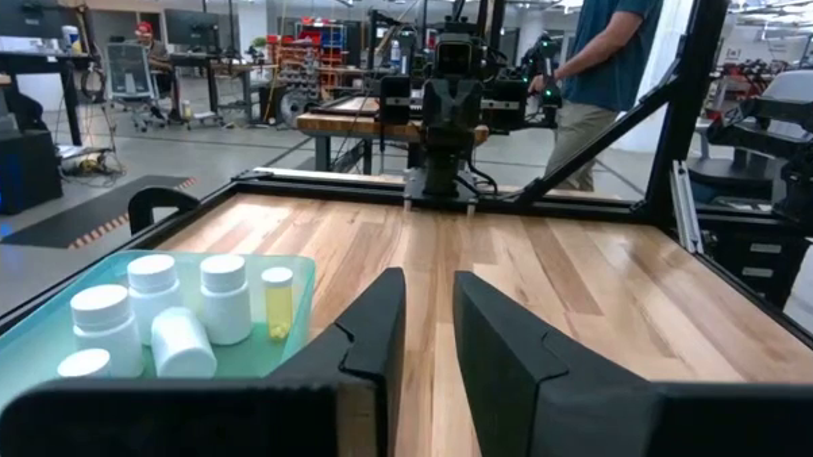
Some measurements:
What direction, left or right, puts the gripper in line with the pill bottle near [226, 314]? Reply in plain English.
Should be left.
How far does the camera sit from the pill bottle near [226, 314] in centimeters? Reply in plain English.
About 37.0 cm from the camera.
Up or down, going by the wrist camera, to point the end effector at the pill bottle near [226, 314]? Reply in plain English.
It's down.
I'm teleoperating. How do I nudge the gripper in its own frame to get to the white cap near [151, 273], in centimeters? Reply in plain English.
Shift 20.9 cm left, 10.9 cm down and 22.2 cm forward.
